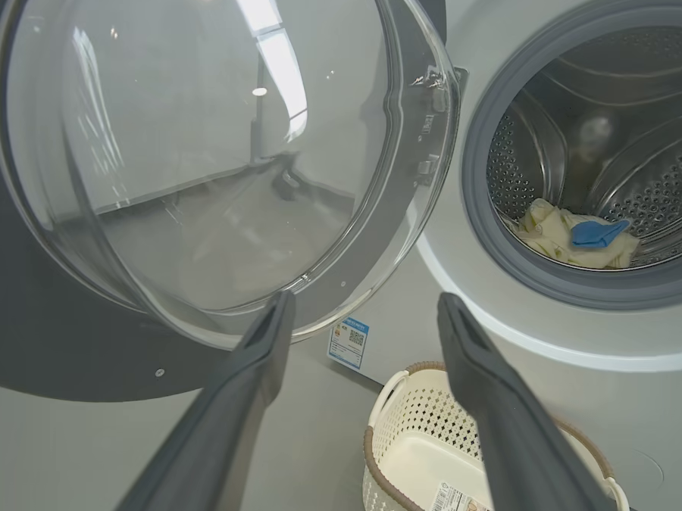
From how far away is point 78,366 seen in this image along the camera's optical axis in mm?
257

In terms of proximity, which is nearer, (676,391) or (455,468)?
(676,391)

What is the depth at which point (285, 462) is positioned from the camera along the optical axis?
0.551m

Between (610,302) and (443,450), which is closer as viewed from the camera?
(610,302)

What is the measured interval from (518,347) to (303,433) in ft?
1.207

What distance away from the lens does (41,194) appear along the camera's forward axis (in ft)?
0.639

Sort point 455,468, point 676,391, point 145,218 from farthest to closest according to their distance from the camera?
1. point 455,468
2. point 676,391
3. point 145,218

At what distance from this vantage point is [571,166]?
0.705 metres

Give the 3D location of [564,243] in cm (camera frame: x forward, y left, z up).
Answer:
(55.2, -35.0, 2.0)

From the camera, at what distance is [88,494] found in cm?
48.2

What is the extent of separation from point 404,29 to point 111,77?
16.8 centimetres

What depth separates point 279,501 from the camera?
1.650 ft

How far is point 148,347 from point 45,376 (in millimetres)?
65

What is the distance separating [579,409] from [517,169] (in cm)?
48.3

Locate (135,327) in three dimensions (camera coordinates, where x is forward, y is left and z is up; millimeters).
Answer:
(272, 150, -53)

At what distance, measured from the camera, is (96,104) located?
0.612ft

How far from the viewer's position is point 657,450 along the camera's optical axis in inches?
17.50

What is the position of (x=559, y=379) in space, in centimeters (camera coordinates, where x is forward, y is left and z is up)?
(47.6, -30.2, -17.2)

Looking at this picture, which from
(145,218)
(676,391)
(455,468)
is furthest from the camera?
(455,468)

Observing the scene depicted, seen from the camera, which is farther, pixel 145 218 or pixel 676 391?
pixel 676 391

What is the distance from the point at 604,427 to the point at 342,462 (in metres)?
0.388

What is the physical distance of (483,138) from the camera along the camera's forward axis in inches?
17.04

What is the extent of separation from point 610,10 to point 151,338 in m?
0.506
